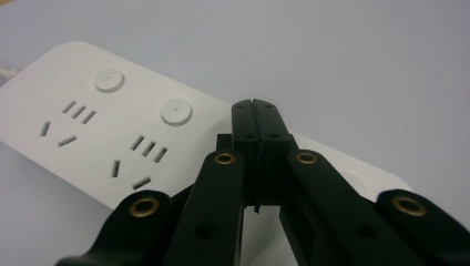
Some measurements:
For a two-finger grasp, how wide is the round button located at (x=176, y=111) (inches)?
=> 0.6 in.
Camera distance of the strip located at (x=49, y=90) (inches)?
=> 4.9 in.
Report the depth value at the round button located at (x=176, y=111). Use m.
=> 0.118 m.
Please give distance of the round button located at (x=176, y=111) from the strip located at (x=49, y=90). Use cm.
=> 7.0 cm.
